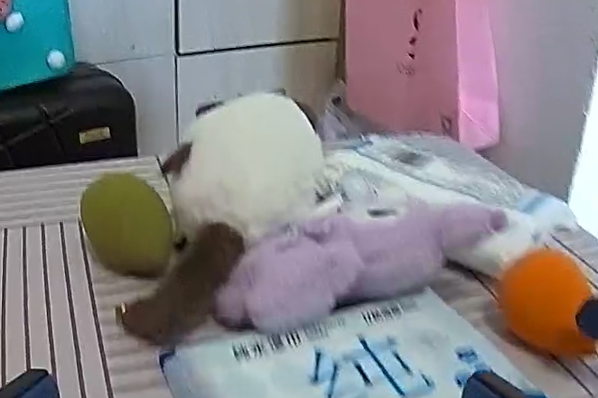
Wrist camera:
[request] Based on the image, is the purple plush located at <328, 262> less than 5 cm across? True or false?
[reply] true
[request] To get to the white plush located at <257, 171>, does the purple plush located at <328, 262> need to travel up or down in the frame?
[reply] up
